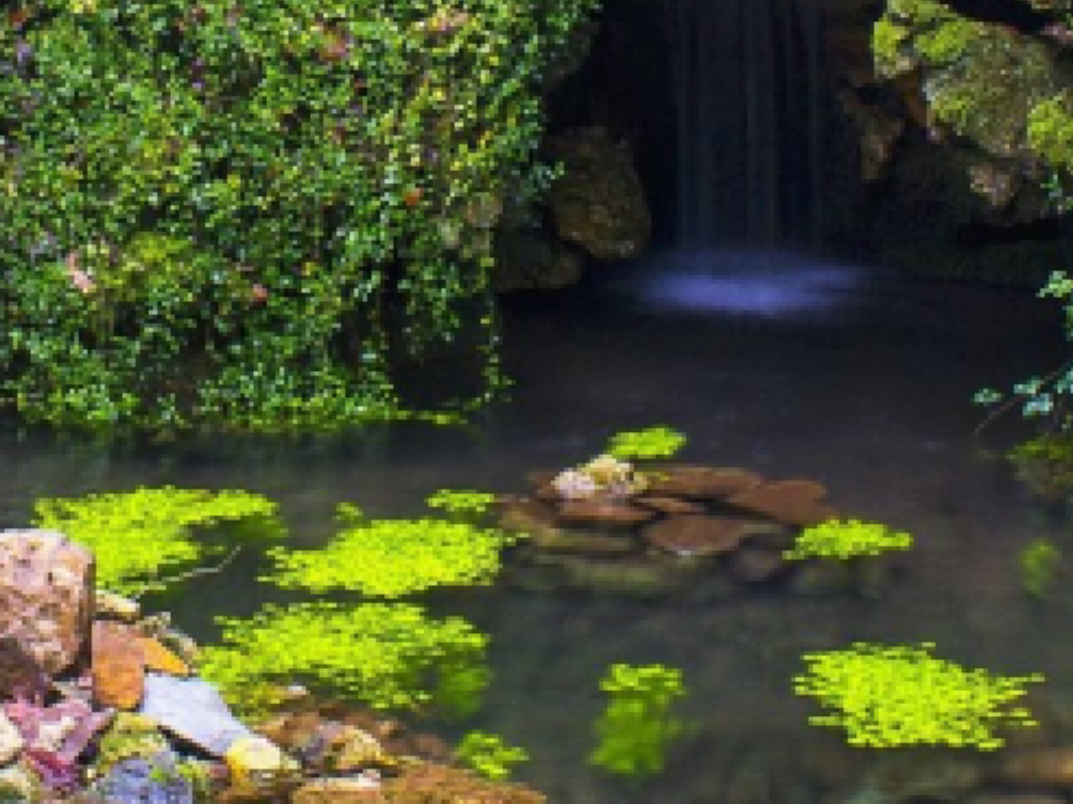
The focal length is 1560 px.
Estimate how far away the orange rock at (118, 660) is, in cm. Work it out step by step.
Edges: (118, 622), (118, 709)
Physical span ≈ 31.3 cm
Apparent span = 709 - 622 = 87 px
Depth = focal length × physical span / apparent span = 1560 × 31.3 / 87 = 561.2 cm
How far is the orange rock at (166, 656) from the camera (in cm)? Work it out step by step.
Edges: (137, 637), (189, 674)
Physical span ≈ 24.2 cm
Apparent span = √((189 - 137)² + (674 - 637)²) = 64 px
Depth = focal length × physical span / apparent span = 1560 × 24.2 / 64 = 589.9 cm
